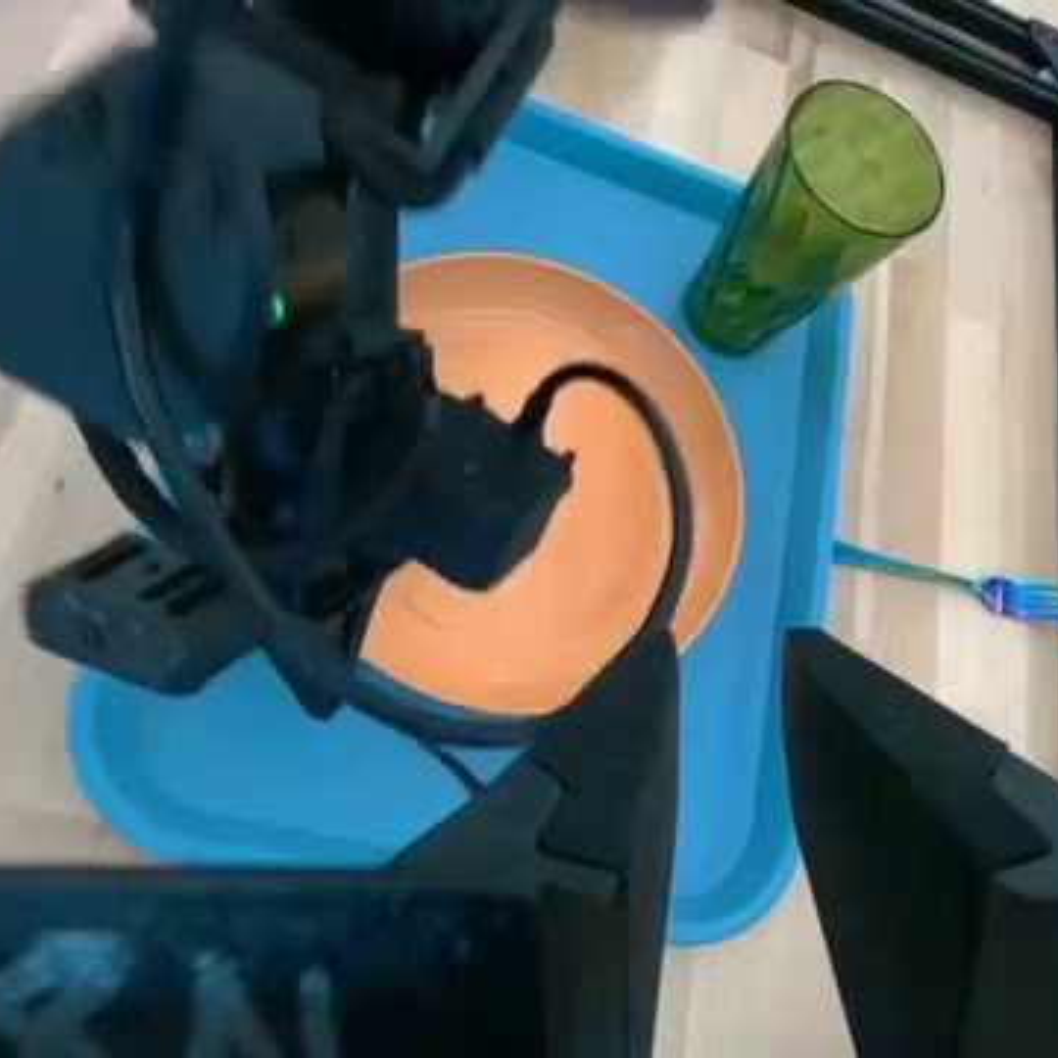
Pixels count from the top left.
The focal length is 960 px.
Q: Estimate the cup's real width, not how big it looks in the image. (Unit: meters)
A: ~0.073 m
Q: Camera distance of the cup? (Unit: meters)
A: ~0.488 m
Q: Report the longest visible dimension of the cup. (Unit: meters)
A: ~0.159 m
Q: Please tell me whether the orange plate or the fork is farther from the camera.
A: the fork
